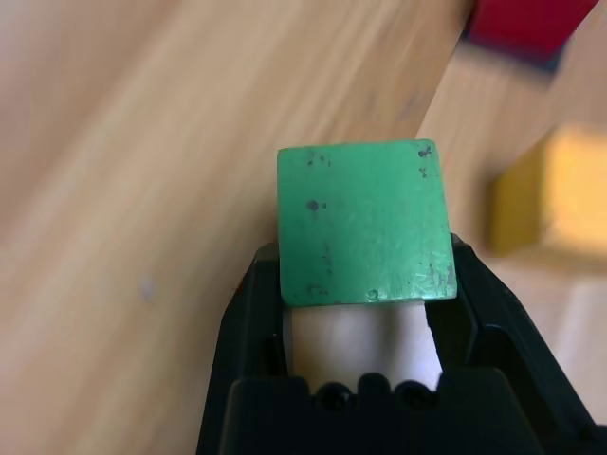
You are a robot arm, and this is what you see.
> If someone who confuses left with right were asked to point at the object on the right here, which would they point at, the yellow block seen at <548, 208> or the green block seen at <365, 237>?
the green block
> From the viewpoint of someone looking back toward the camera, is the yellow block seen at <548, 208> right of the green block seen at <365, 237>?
no
